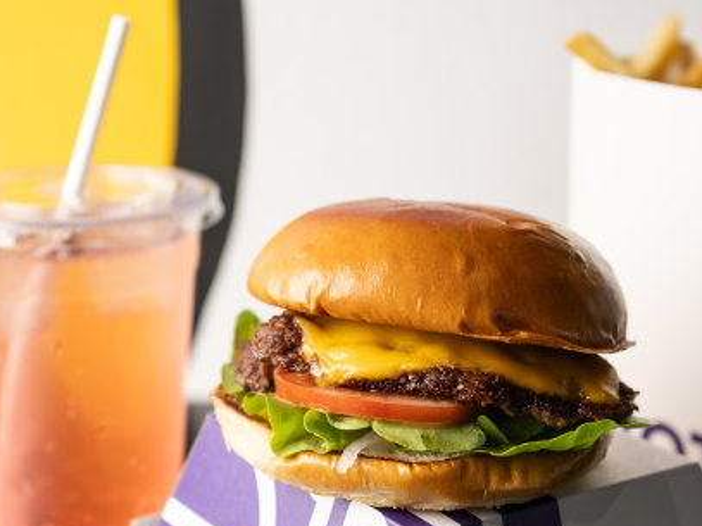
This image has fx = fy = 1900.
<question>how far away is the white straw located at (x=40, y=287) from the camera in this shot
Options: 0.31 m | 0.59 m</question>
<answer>0.59 m</answer>
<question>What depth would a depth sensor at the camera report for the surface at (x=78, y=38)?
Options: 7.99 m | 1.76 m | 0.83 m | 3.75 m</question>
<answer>0.83 m</answer>
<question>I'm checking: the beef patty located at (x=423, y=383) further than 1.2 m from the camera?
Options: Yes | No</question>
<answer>No</answer>
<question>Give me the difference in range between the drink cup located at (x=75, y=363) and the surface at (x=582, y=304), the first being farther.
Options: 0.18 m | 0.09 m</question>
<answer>0.09 m</answer>
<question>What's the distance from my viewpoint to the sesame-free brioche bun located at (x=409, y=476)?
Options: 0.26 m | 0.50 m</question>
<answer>0.50 m</answer>
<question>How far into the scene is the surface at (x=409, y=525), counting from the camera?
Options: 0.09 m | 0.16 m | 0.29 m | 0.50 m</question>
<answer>0.50 m</answer>
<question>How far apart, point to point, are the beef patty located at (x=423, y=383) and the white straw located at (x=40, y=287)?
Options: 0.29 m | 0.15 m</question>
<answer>0.15 m</answer>
